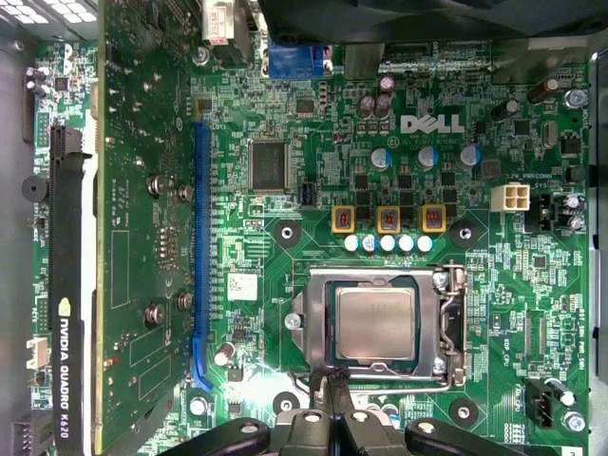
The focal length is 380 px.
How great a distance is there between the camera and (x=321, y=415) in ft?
0.341

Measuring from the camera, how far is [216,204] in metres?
0.166

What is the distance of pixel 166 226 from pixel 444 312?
114mm

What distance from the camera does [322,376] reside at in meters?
0.149

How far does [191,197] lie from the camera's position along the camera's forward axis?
0.477 feet

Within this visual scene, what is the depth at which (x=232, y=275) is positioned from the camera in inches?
6.49

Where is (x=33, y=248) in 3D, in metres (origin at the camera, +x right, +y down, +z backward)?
(-0.124, 0.007, -0.172)

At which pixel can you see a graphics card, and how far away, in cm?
(124, 238), 10.4 cm

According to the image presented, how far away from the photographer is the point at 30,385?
0.171m

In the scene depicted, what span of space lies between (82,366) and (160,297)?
0.107 ft

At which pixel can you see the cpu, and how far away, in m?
[377,324], 0.155 m

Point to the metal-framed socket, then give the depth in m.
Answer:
(446, 328), 0.155 m

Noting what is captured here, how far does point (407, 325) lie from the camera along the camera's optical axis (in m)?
0.153

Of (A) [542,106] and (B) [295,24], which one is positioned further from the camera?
(A) [542,106]

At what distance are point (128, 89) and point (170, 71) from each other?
3.1cm

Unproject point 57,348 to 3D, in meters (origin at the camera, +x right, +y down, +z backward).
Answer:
(-0.064, 0.030, -0.098)

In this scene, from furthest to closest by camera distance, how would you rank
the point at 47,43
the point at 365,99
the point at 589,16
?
the point at 47,43 > the point at 365,99 > the point at 589,16

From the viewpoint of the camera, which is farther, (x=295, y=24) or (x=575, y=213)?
(x=575, y=213)

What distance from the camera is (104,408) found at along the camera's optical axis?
96 millimetres

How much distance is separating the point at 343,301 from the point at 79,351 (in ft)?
0.314
